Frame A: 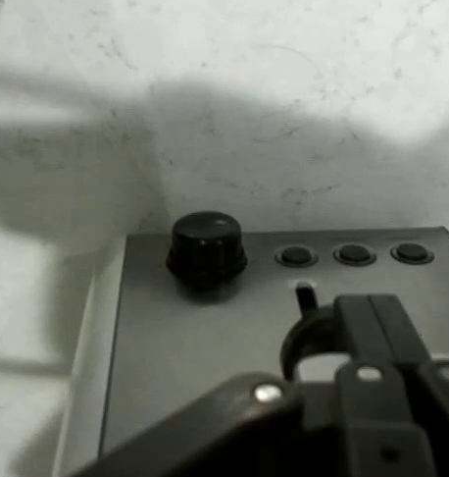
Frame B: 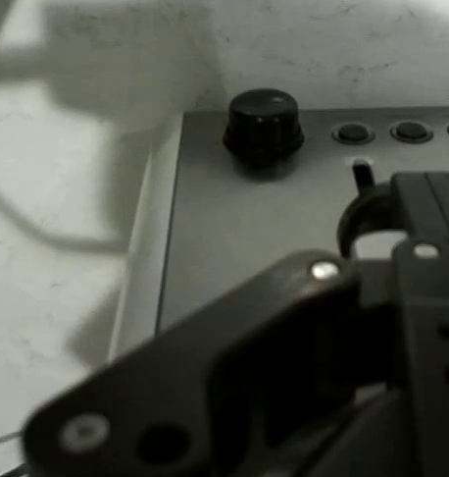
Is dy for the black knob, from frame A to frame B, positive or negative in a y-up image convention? positive
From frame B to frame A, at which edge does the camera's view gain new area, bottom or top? top
